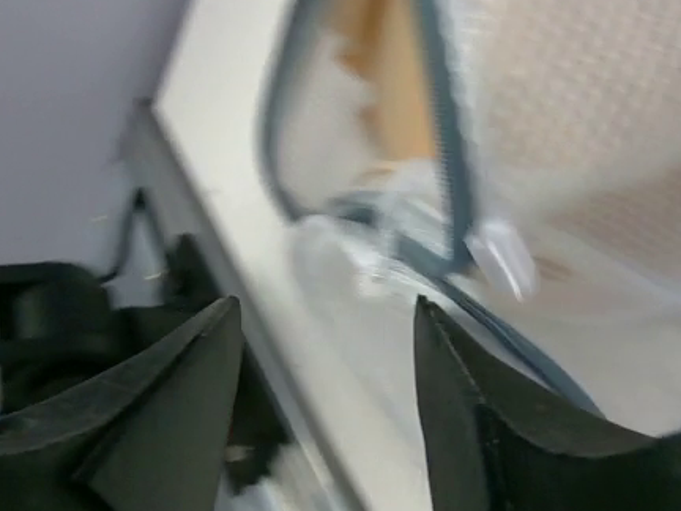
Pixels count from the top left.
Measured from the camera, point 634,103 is 138 mm away.
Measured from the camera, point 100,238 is 678 mm away.
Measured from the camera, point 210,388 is 117 mm away.
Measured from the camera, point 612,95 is 137 mm away.
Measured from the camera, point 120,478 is 73 mm away.
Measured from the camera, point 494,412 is 81 mm away.
